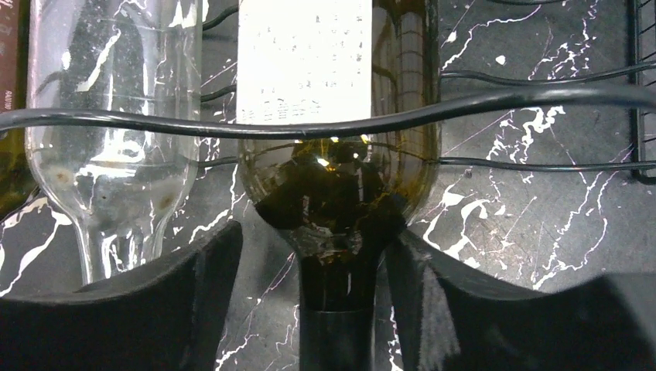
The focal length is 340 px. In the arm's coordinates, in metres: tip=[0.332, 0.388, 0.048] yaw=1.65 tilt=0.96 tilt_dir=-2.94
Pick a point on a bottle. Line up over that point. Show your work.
Bottle: at (338, 189)
Going straight down, the gripper lands at: (310, 228)
Gap right in the image ~ 0.018 m
Gap up in the image ~ 0.014 m
Image right, in the arm's axes = (cos(yaw), sin(yaw)) = (cos(1.65), sin(1.65)) = (-0.079, 0.997)
Image up, in the arm's axes = (-sin(yaw), cos(yaw)) = (-0.997, -0.079)
Move = gap right * image right + gap up * image up = 0.018 * (-0.079, 0.997) + 0.014 * (-0.997, -0.079) = (-0.015, 0.017) m
Target = tip + move = (0.332, 0.388) + (-0.015, 0.017) = (0.317, 0.405) m
Distance to move = sqrt((-0.015)**2 + 0.017**2) = 0.023 m
Lined up before moving (within 0.02 m)? 0.023 >= 0.02, so no
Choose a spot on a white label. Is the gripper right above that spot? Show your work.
White label: at (304, 46)
Going straight down, the gripper lands at: (310, 228)
Gap right in the image ~ 0.010 m
Gap up in the image ~ 0.054 m
Image right, in the arm's axes = (cos(yaw), sin(yaw)) = (cos(1.65), sin(1.65)) = (-0.079, 0.997)
Image up, in the arm's axes = (-sin(yaw), cos(yaw)) = (-0.997, -0.079)
Move = gap right * image right + gap up * image up = 0.010 * (-0.079, 0.997) + 0.054 * (-0.997, -0.079) = (-0.055, 0.006) m
Target = tip + move = (0.332, 0.388) + (-0.055, 0.006) = (0.277, 0.394) m
Distance to move = sqrt((-0.055)**2 + 0.006**2) = 0.055 m
Lined up (within 0.02 m)? 0.055 >= 0.02, so no
